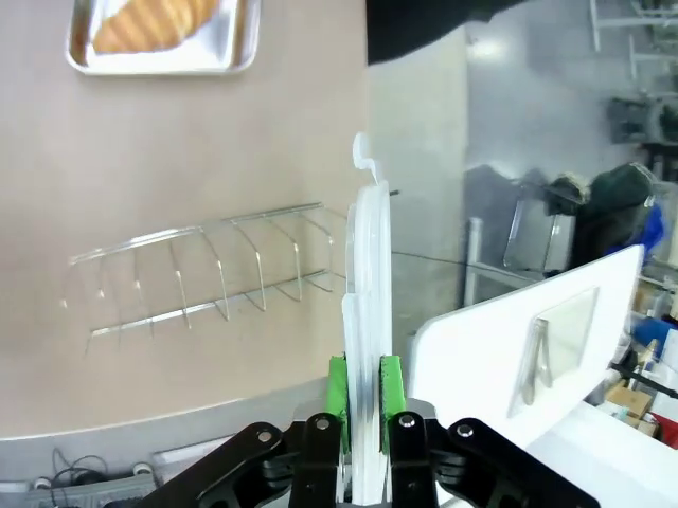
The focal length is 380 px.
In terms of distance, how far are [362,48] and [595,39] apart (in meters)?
2.85

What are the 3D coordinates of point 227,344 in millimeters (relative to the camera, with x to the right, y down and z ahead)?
(-134, 98, 442)

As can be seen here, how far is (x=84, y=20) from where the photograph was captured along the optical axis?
268 mm

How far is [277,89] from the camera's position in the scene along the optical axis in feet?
1.29

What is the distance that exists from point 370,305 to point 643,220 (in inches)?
70.98

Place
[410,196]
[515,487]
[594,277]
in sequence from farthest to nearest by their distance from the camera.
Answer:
[410,196] > [594,277] > [515,487]

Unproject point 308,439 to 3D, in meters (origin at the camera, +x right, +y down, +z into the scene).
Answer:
(-0.008, 0.046, 0.093)

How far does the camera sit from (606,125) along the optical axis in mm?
2299

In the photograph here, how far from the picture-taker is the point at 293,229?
0.45m

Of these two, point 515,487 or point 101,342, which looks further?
point 101,342

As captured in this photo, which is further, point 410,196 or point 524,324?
point 410,196

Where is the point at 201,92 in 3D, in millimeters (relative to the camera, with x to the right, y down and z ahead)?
(-143, -177, 357)

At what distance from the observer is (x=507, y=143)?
179.7cm

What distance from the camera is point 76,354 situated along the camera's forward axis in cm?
35.5

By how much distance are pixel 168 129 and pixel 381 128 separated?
119.4cm

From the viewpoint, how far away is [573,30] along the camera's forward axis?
1.91m

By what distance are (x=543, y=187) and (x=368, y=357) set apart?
2.30 m

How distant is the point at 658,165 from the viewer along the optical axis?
296.1 cm

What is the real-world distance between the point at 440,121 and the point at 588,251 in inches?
37.92

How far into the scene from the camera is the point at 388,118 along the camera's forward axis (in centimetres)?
143.1

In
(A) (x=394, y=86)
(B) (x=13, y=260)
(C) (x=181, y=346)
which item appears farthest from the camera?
(A) (x=394, y=86)

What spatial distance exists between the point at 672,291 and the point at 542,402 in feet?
11.59

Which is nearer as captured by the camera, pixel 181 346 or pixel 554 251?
pixel 181 346
